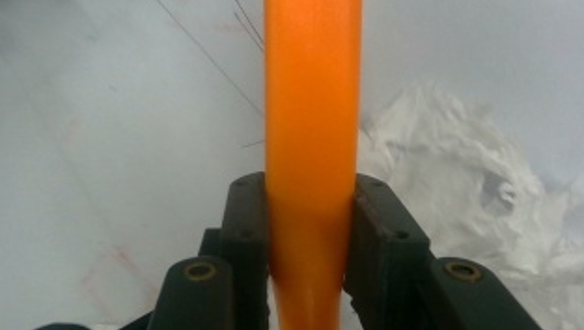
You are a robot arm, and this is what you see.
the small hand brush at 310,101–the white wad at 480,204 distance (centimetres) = 10.5
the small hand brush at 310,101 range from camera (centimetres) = 8.9
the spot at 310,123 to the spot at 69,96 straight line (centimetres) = 18.5
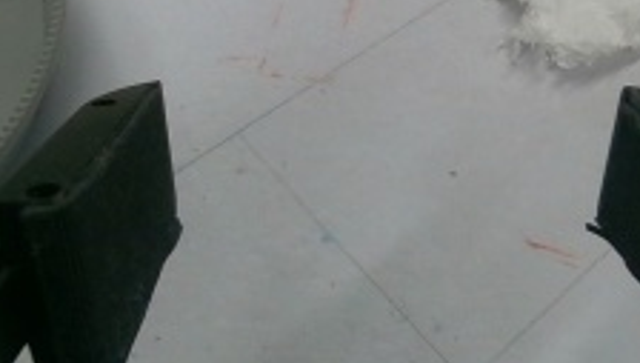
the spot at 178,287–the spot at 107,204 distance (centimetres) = 7.8
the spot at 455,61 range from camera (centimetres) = 19.2
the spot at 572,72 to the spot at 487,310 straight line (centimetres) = 8.3
